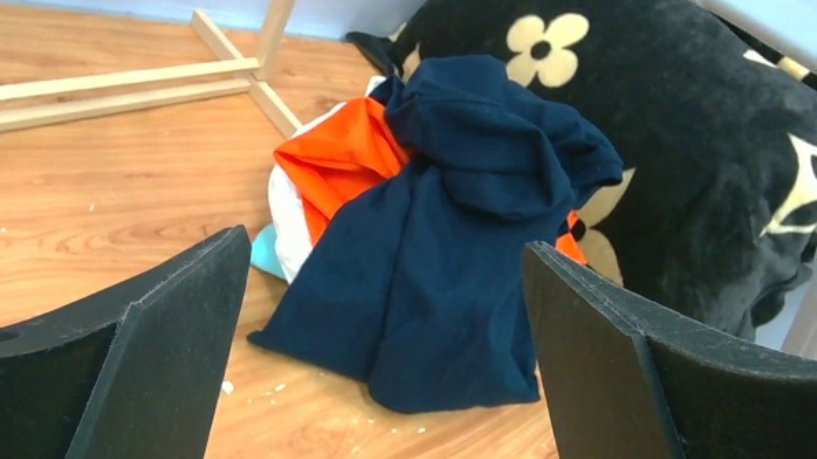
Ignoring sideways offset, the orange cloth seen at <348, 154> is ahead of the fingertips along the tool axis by 208 mm.
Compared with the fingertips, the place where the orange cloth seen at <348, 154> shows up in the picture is higher.
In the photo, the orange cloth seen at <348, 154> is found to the left of the gripper.
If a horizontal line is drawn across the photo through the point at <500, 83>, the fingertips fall below it.
